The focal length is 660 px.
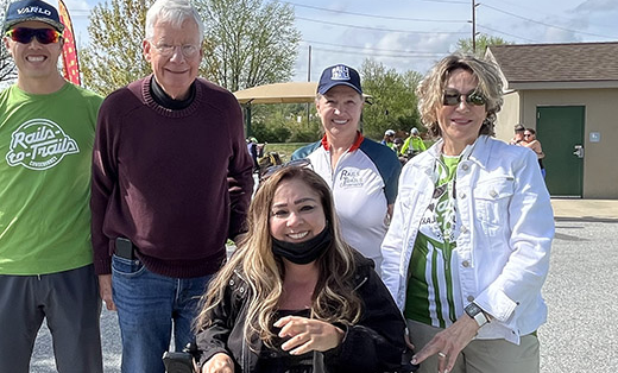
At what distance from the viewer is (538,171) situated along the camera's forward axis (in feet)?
7.42

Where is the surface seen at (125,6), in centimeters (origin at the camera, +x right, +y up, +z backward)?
(-654, 649, -2432)

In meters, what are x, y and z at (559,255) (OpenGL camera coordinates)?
(3.34, -0.93, -8.49)

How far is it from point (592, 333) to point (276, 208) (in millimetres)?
3815

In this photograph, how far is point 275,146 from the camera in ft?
118

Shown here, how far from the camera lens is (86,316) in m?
2.85

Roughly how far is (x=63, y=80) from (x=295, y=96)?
45.7ft

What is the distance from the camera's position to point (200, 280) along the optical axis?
2.70m

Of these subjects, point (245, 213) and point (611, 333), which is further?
point (611, 333)

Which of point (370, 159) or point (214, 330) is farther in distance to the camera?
point (370, 159)

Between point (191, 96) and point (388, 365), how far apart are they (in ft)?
4.25

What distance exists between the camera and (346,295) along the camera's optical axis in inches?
89.2

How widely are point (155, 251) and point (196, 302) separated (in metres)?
0.27

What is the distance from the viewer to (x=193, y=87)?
271cm

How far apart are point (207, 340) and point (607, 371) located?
10.3 feet

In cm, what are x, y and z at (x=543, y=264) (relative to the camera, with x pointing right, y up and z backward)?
(80, -27, -218)

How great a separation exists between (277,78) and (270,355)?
3514 centimetres

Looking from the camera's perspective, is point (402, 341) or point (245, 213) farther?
point (245, 213)

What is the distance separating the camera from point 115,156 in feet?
8.72

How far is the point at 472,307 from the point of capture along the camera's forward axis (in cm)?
219

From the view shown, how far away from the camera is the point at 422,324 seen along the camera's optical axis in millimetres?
2448

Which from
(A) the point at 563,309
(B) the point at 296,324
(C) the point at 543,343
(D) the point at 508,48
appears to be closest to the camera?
(B) the point at 296,324

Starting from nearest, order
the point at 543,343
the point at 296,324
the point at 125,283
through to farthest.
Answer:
the point at 296,324
the point at 125,283
the point at 543,343
